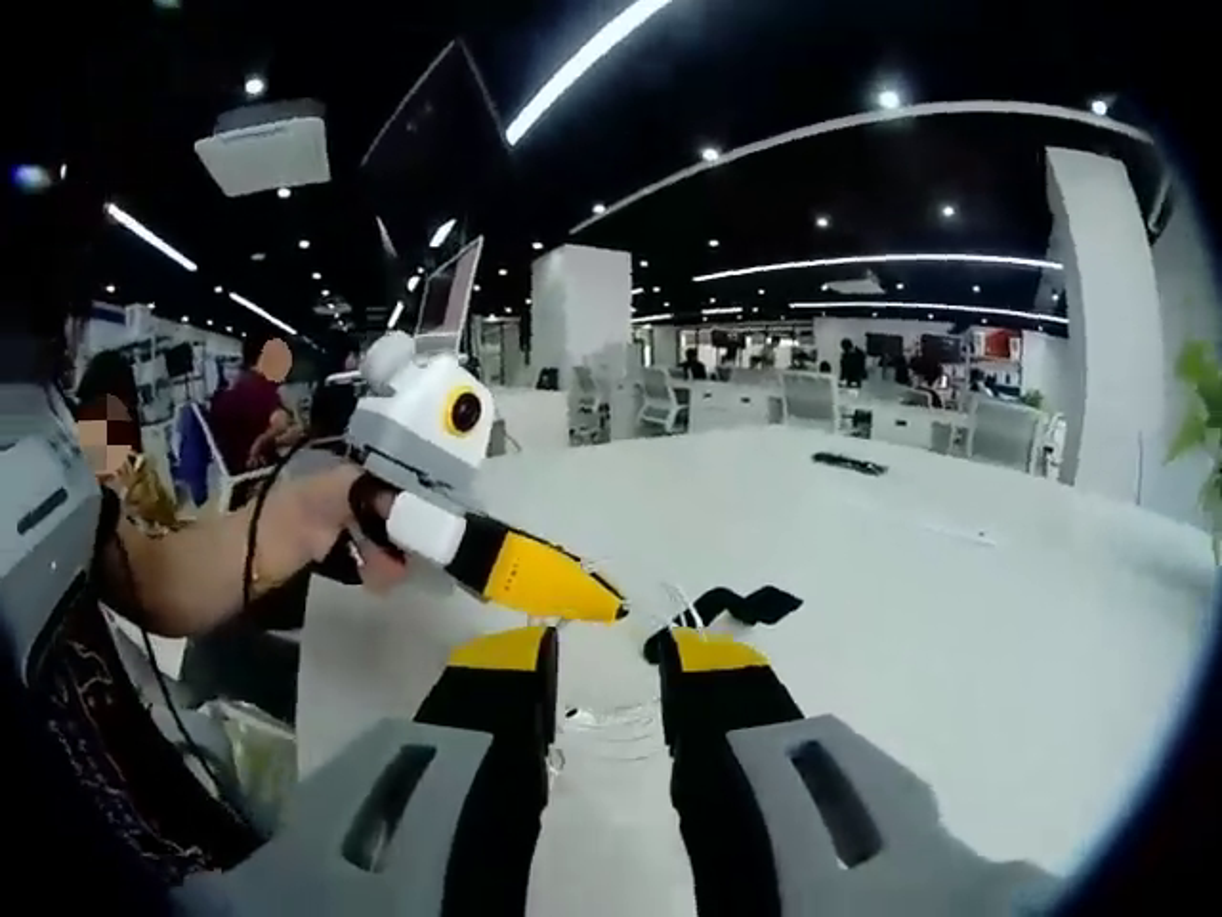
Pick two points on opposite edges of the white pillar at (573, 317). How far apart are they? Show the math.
Physical size ≈ 123.7 cm
Edge pixels: (531, 317), (631, 317)
Apparent size = 631 − 531 = 100 px
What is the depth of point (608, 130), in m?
2.38
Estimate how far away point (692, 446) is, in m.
0.86
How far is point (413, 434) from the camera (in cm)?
18.7
